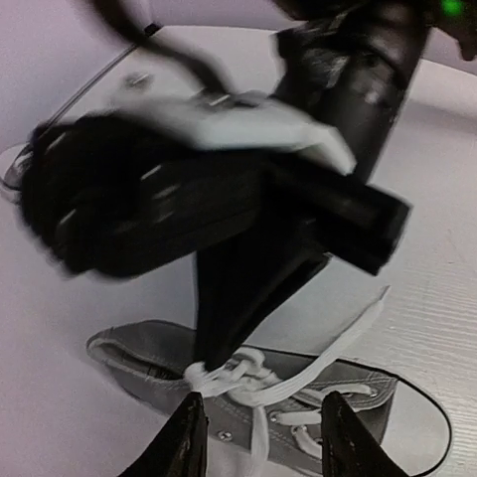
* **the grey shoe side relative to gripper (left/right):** left
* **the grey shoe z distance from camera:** 20.4 centimeters
